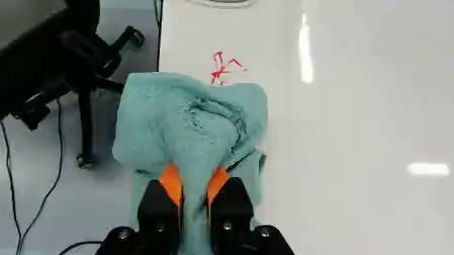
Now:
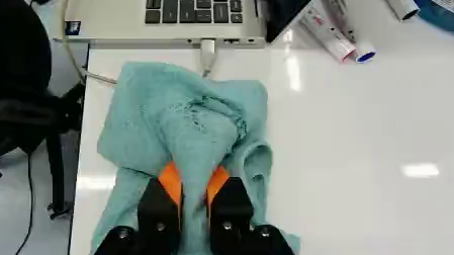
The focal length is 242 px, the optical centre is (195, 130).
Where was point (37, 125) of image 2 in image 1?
[89, 62]
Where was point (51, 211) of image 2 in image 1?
[79, 160]
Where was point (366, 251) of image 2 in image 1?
[370, 116]
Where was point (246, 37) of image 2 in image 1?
out of view
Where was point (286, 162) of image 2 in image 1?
[314, 56]
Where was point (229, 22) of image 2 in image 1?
out of view
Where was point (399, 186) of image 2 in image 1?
[398, 78]
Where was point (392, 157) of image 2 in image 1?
[394, 59]
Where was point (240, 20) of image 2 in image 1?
out of view
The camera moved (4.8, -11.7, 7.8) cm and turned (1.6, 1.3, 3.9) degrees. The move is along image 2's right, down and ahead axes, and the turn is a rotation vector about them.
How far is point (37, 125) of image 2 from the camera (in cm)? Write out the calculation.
In image 1: (89, 62)
Lens distortion: small
Without the rotation = (89, 62) rotated by (-1.6, -1.3, -3.9) degrees = (79, 76)
Parallax in y = 76 − 125 = -49 px
Pixels from centre = 76 − 130 = -54 px
Depth = (focal length × move down − pixels from centre × move ahead) ÷ parallax = (242 × (-11.7) − (-54) × 7.8) ÷ (-49) = (-2831.4 − (-421.2)) ÷ (-49) = -2410.2 ÷ (-49) = 49.2 cm
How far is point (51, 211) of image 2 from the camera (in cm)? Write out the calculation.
In image 1: (79, 160)
Lens distortion: small
Without the rotation = (79, 160) rotated by (-1.6, -1.3, -3.9) degrees = (74, 175)
Parallax in y = 175 − 211 = -36 px
Pixels from centre = 175 − 130 = 45 px
Depth = (focal length × move down − pixels from centre × move ahead) ÷ parallax = (242 × (-11.7) − 45 × 7.8) ÷ (-36) = (-2831.4 − 351) ÷ (-36) = -3182.4 ÷ (-36) = 88.4 cm
